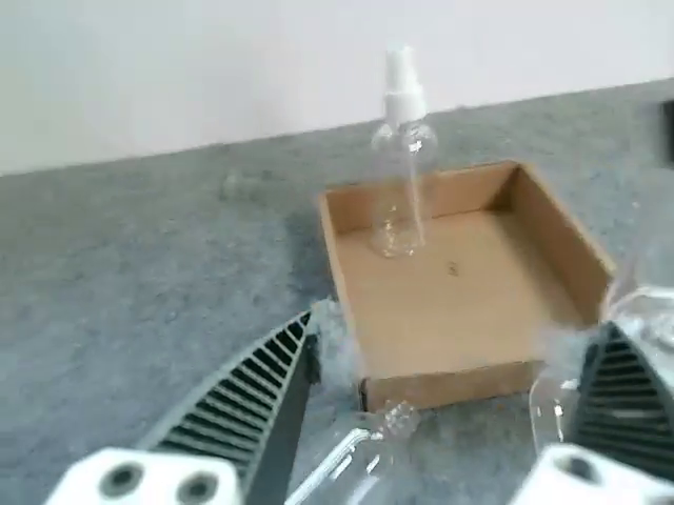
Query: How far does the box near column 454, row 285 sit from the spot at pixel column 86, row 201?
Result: 31.2 centimetres
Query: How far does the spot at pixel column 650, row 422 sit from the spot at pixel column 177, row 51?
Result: 42.4 centimetres
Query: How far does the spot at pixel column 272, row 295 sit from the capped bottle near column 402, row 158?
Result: 12.5 centimetres
